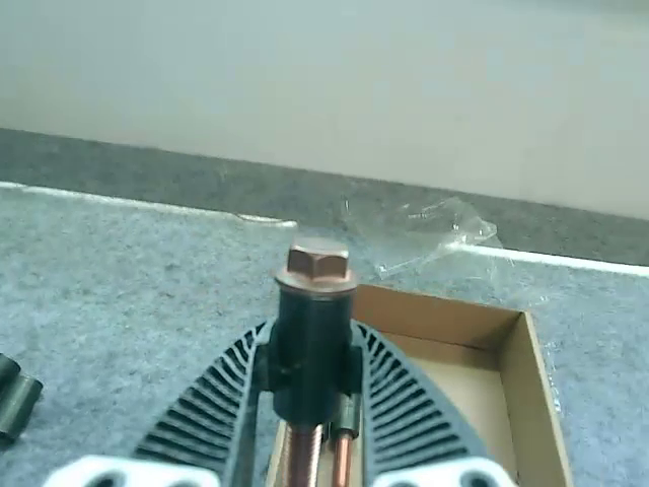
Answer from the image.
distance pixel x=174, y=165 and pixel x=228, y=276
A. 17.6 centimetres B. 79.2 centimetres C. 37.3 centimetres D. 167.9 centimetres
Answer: A
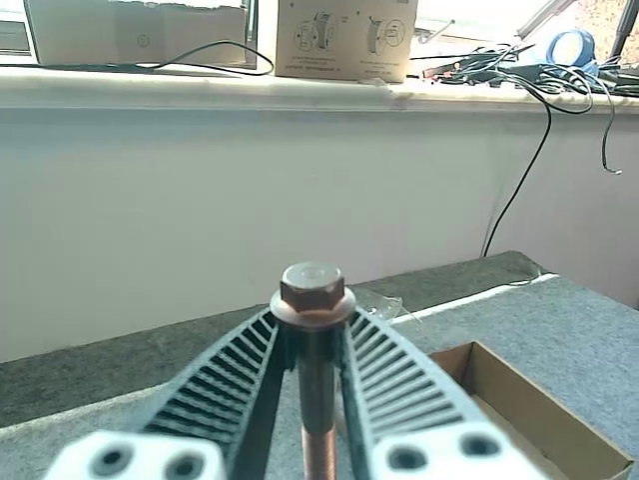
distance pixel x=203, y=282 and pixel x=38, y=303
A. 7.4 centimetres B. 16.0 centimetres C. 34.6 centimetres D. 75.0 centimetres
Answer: B
